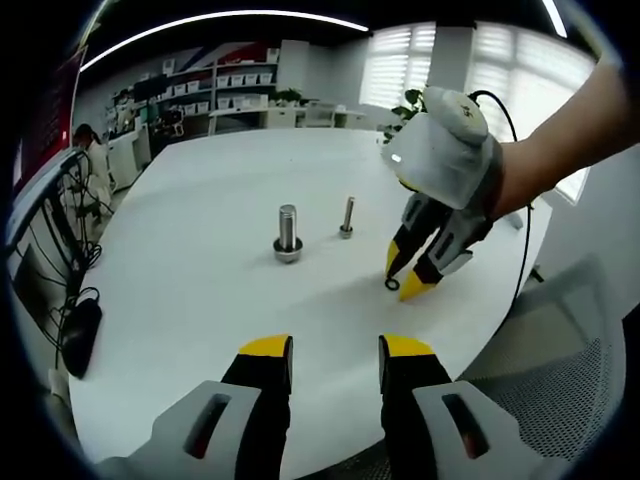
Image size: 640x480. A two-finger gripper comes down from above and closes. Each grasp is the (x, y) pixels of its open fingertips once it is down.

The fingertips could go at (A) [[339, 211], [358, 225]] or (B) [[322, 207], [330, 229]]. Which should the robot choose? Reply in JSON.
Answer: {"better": "A", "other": "misses"}

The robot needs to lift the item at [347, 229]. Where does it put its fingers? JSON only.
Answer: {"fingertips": [[343, 209], [354, 228]]}

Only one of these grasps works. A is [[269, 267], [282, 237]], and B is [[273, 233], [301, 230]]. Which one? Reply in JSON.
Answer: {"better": "B", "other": "finger_hits_object"}

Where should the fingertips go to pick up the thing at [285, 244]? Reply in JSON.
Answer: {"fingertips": [[272, 239], [302, 225]]}

